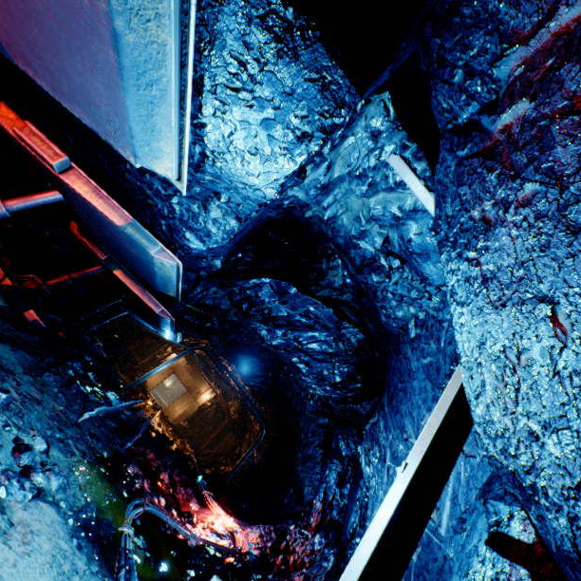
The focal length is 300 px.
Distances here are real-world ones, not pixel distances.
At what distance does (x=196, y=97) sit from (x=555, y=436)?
245cm

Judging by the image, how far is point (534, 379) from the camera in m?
1.26

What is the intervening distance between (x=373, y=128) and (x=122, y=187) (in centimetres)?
301

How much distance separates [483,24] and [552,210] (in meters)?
1.03

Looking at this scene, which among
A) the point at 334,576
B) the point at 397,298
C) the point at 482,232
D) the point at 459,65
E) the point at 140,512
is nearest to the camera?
the point at 482,232

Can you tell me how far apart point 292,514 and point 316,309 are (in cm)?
666

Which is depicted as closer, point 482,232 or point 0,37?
point 482,232

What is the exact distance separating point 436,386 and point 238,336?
27.4ft

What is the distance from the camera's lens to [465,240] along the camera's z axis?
5.51 ft

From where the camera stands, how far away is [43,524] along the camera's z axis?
2.28 meters

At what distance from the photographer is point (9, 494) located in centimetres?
222

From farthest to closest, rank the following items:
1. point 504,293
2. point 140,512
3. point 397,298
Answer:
point 140,512 → point 397,298 → point 504,293

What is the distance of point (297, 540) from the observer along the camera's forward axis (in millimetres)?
7236

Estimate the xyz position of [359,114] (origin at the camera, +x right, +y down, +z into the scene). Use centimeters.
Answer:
(55, -143, 246)

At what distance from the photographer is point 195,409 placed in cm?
2333

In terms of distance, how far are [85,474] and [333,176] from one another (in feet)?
14.6

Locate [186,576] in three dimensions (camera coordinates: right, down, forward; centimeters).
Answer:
(-151, 413, 439)

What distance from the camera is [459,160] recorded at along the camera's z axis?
5.76ft

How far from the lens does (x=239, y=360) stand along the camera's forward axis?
38.3 feet

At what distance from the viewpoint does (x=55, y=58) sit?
6.53 ft

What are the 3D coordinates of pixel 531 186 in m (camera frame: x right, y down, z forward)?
(0.98, -0.43, 1.26)

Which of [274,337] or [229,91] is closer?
[229,91]

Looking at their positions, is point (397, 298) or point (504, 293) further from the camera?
point (397, 298)
